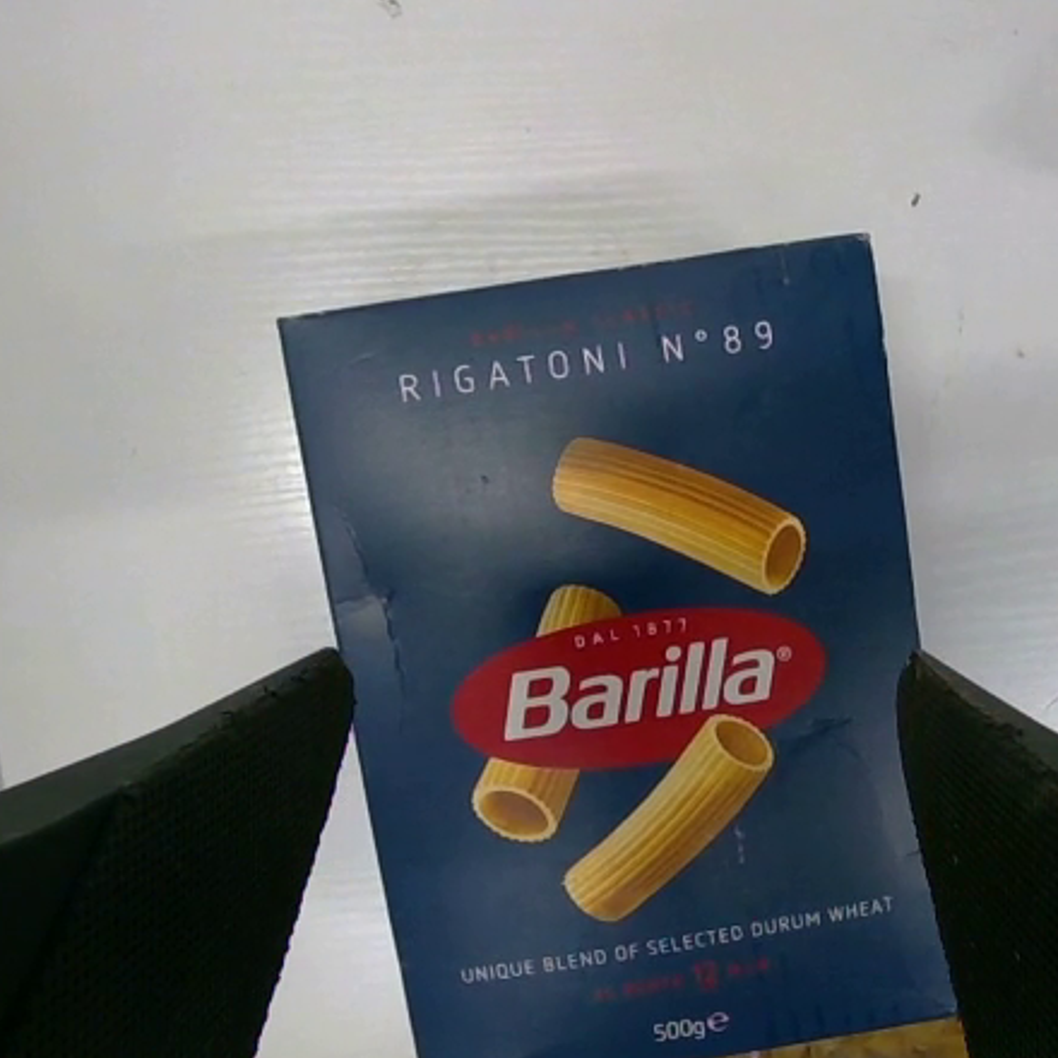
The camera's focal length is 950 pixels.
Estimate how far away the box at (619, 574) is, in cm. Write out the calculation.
Physical span ≈ 19.0 cm
Edges: (574, 277), (692, 1057)
Span in the image = √((692 - 574)² + (1057 - 277)²) = 789 px
Depth = focal length × physical span / span in the image = 950 × 19.0 / 789 = 22.9 cm
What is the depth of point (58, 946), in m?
0.079
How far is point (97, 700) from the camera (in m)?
0.296
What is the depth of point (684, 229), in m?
0.289
